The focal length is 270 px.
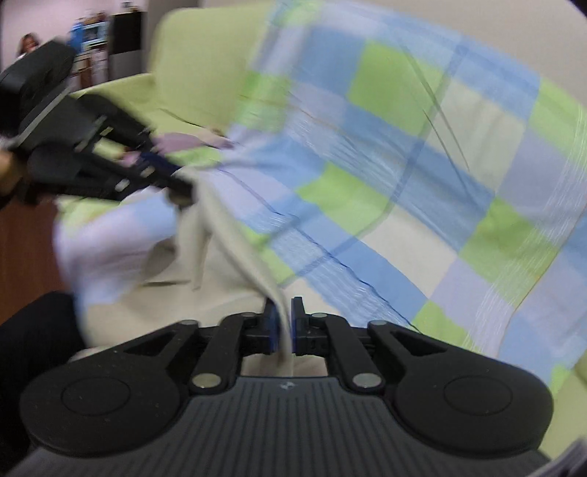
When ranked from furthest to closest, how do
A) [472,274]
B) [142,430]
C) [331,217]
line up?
[331,217]
[472,274]
[142,430]

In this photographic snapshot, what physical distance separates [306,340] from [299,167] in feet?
1.856

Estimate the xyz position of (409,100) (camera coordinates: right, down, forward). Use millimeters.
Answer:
(219, -239, 407)

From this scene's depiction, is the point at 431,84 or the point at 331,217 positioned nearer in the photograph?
the point at 431,84

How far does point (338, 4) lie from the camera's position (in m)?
0.449

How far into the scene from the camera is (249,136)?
672 millimetres

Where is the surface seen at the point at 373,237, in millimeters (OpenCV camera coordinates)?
(168, 4, 511)

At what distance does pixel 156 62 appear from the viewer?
3.371 feet

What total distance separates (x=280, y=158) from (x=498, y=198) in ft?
1.571

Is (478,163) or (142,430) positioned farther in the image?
(478,163)

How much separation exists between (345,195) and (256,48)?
475 millimetres

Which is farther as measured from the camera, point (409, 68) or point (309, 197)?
point (309, 197)

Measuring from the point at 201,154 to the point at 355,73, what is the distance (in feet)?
1.363

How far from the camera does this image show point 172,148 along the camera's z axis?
2.339 feet

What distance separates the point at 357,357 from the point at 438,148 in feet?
1.485

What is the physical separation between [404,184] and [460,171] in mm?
114

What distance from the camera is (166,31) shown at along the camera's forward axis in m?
0.932

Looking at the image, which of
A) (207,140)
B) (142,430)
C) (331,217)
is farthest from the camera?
(207,140)

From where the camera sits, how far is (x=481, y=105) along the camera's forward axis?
0.326 metres

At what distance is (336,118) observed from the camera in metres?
0.528

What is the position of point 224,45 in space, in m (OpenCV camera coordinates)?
(-0.200, -0.615, 0.713)

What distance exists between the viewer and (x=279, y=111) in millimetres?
618

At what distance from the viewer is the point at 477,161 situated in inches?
14.10
